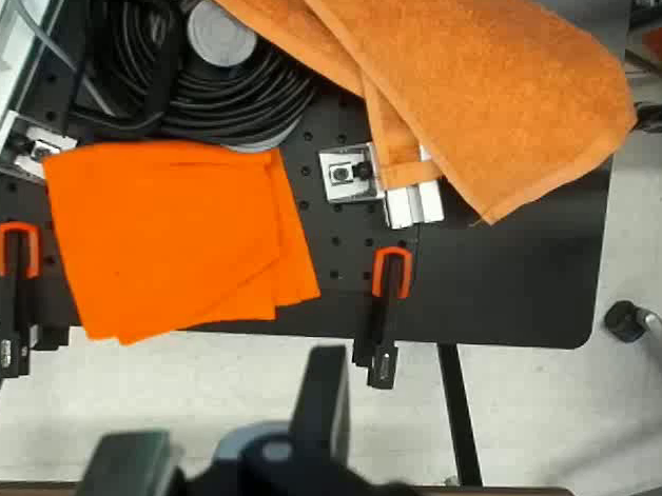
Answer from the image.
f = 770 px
How far is the spot at [50, 94] from me, looking through this camera (mm)?
564 mm.

How far does the camera sit from the black board at [517, 290] (mm)?
The depth is 599 mm.

Which of these is closer to the viewer: the spot at [277, 492] or the spot at [27, 131]?
The spot at [277, 492], it seems.

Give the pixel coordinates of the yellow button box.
I can't see the yellow button box here.

